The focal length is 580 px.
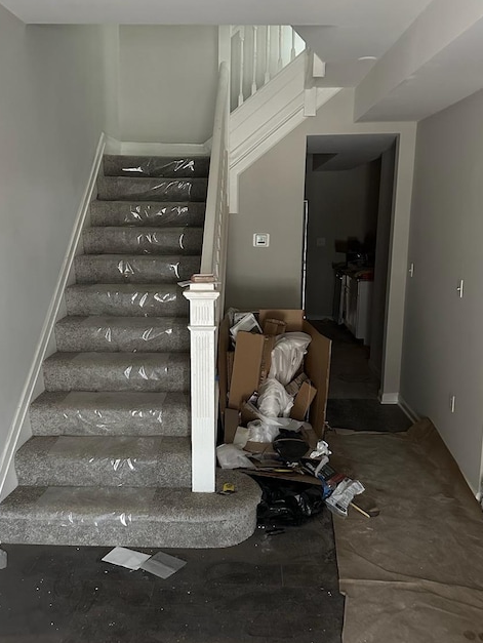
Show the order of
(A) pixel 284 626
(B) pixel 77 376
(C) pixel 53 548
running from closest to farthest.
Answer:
(A) pixel 284 626 < (C) pixel 53 548 < (B) pixel 77 376

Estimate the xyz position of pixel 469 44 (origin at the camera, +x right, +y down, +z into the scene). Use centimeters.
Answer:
(84, -103, 216)

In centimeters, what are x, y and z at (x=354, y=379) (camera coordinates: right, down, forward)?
(103, 54, 532)

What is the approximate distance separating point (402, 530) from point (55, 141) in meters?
2.82

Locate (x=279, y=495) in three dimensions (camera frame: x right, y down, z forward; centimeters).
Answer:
(19, 87, 287)

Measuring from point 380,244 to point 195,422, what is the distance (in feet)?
10.2

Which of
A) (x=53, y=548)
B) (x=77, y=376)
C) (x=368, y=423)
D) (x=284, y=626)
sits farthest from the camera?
(x=368, y=423)

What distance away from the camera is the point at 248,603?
7.38 ft

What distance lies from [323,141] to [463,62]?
6.89ft

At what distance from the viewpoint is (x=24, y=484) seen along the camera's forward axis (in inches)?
110

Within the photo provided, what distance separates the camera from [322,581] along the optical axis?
2403mm

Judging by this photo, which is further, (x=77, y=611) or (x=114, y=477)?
(x=114, y=477)

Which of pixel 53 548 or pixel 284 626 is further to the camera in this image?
pixel 53 548

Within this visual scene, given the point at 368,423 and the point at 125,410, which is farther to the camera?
the point at 368,423

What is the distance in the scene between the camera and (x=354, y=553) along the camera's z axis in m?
2.62

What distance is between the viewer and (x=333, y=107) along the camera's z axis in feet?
13.8

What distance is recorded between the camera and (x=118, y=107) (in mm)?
5011

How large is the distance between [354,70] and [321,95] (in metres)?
0.61

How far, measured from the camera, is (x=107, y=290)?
3561 mm

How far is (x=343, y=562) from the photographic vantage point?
2542mm

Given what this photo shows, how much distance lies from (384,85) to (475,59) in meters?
0.84

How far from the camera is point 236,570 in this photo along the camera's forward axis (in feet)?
8.04

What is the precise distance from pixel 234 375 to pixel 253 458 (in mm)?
581
